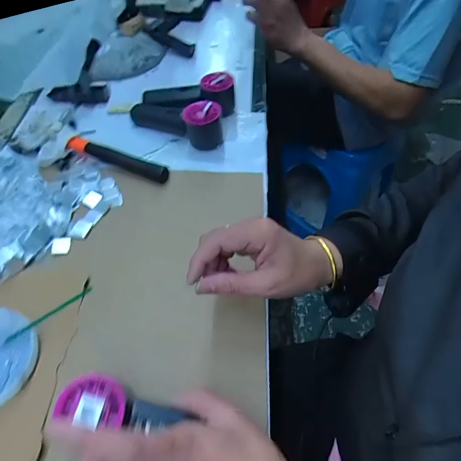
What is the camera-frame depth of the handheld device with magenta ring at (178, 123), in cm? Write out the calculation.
Edges: (131, 118), (221, 115)
Real size across the line of sight ≈ 14.3 cm
Size in the image = √((221 - 131)² + (118 - 115)²) = 90 px
Focal length ≈ 350 px
Distance from the camera = focal length × real size / size in the image = 350 × 14.3 / 90 = 55.6 cm
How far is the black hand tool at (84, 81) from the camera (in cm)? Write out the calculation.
Edges: (92, 38), (92, 104)
Real size across the line of sight ≈ 11.9 cm
Size in the image = 104 - 38 = 66 px
Distance from the camera = focal length × real size / size in the image = 350 × 11.9 / 66 = 63.1 cm
